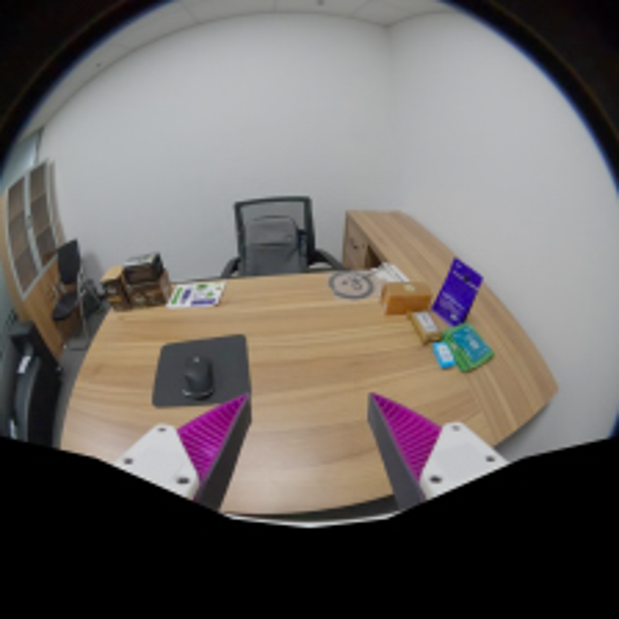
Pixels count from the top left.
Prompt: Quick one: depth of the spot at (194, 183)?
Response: 1517 mm.

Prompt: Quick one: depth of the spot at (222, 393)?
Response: 506 mm.

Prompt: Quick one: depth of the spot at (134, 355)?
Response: 562 mm.

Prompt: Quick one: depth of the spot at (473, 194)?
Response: 905 mm.

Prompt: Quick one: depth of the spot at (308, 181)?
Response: 1676 mm.

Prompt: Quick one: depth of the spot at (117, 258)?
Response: 1697 mm.

